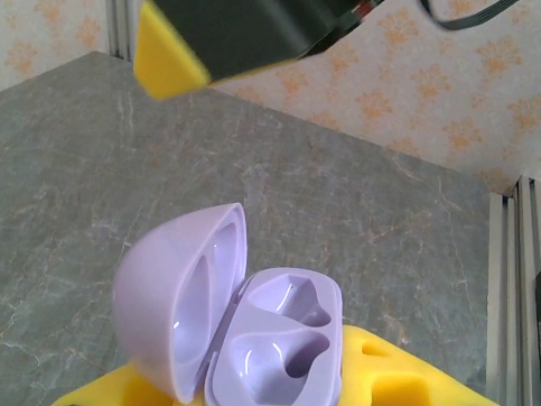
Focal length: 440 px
Camera distance of the point at 249,128? Report lengths in millimetres. A rough figure will do.
Answer: 658 millimetres
From where this photo was taken, how far away is the point at 418,213? Report lengths in millimetres. A rough figure will do.
Answer: 559 millimetres
From where this photo was taken, how far away is the point at 320,136? Report lengths in millimetres. A rough figure will do.
Answer: 672 millimetres
Looking at this photo, would you say the point at 115,197 is nearer to the camera than the point at 495,177? (Y/N)
Answer: Y
what is distance of the point at 435,112 to the camera
Report lengths in millimetres. A rough figure will do.
Answer: 672 millimetres
Distance of the point at 74,166 from the lens? Report lengths in millimetres. A rough figure will do.
Answer: 530 millimetres
Can you measure the point at 74,166 to the point at 249,128? Report lengths in millimetres. A rough figure will do.
Answer: 252 millimetres
